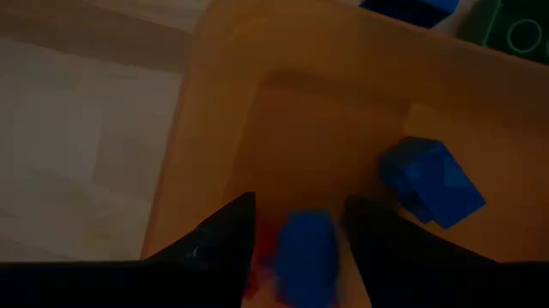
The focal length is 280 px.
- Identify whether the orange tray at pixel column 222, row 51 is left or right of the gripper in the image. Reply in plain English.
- Measured against the claw, the orange tray at pixel column 222, row 51 lies left.
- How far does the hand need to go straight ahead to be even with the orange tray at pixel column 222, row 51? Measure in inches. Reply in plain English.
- Moving straight along its axis, the tool tip reaches the level of the orange tray at pixel column 222, row 51 after 2.2 in.
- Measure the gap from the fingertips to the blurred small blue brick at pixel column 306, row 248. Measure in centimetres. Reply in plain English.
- The straight-line distance between the gripper tips and the blurred small blue brick at pixel column 306, row 248 is 1.7 cm.
